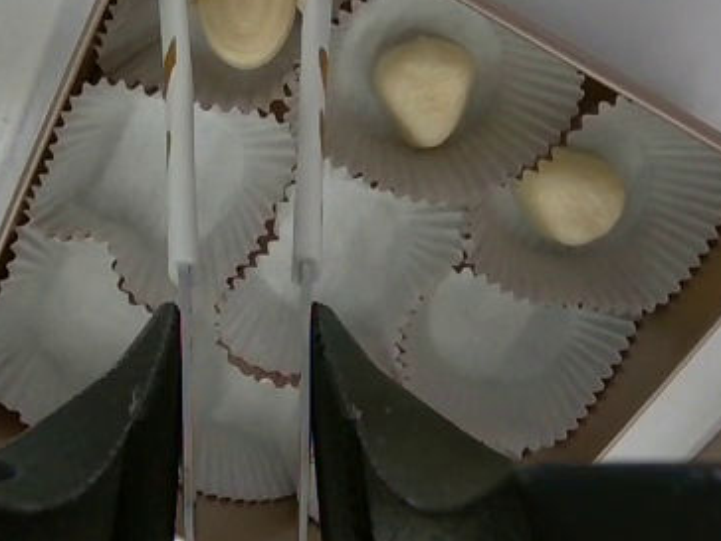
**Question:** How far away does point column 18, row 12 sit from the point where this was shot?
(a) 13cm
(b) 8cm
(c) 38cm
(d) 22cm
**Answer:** (d)

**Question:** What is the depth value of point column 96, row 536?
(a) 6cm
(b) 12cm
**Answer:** (a)

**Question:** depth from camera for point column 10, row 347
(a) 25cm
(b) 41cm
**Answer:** (a)

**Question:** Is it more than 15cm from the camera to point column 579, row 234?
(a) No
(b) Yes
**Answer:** (b)

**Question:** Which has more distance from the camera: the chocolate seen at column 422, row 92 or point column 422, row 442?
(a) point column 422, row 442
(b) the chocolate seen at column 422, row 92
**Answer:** (b)

